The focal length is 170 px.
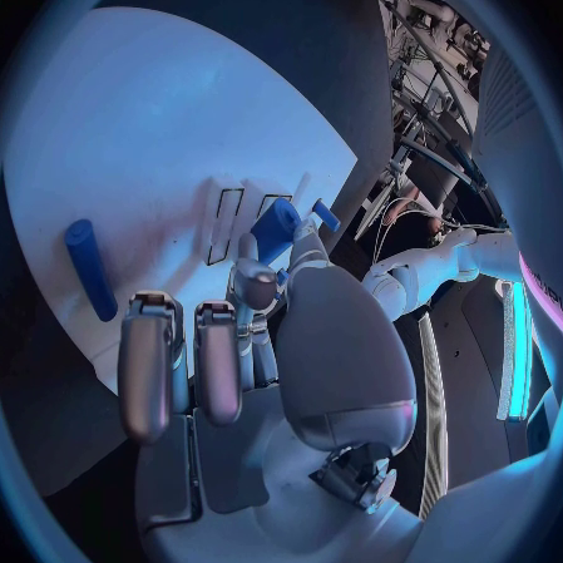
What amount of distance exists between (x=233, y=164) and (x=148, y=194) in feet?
0.184

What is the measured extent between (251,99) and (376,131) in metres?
0.312

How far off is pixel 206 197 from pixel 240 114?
0.047 m

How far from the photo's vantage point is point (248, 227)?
13.2 centimetres

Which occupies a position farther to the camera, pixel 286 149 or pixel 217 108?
pixel 286 149

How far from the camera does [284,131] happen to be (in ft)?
0.367

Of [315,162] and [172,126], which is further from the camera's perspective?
[315,162]

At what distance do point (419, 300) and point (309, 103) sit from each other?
0.390 metres

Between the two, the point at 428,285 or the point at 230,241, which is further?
the point at 428,285

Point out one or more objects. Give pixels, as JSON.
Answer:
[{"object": "blue cylinder", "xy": [90, 267]}]

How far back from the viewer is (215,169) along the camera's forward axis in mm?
92

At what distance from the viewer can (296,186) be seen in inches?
6.90

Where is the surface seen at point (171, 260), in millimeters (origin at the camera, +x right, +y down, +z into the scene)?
(-79, -13, 106)

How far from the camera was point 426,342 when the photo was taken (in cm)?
205.9

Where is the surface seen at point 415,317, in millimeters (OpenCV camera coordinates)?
(2463, 515, 2488)

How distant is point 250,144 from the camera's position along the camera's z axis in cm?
9.9

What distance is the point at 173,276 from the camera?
0.383 ft

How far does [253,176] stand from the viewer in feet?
0.395
